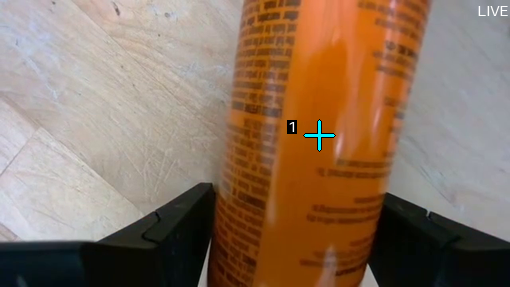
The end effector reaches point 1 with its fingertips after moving five millimetres right, thirty-six millimetres up and thirty-seven millimetres back.
